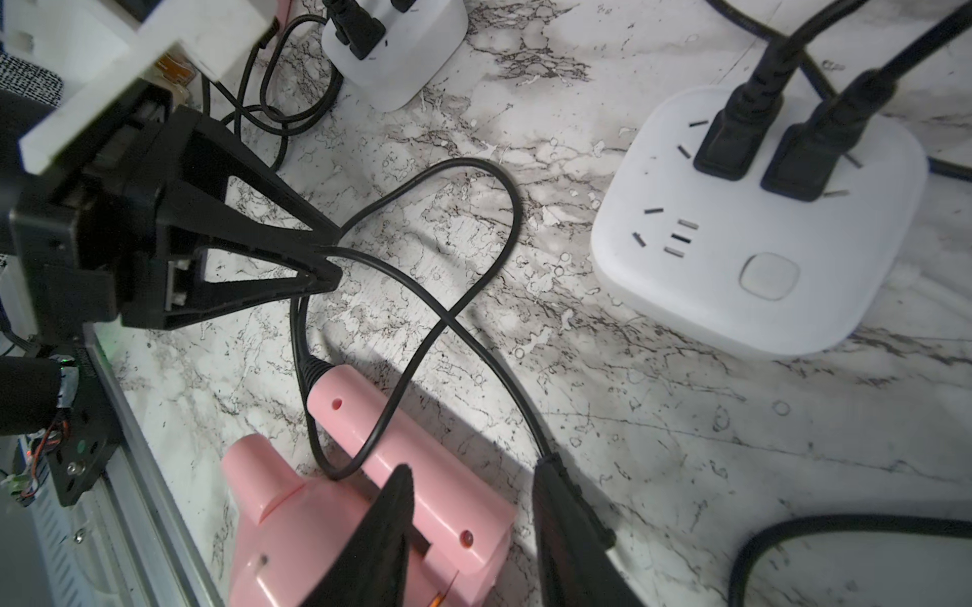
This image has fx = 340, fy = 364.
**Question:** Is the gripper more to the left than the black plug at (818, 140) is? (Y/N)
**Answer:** Y

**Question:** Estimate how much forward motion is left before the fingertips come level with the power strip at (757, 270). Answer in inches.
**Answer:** 2.3 inches

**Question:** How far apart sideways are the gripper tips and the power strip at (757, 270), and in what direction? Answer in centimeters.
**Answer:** right by 10.8 centimeters

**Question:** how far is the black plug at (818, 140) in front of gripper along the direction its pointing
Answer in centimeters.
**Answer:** 6.3 centimeters

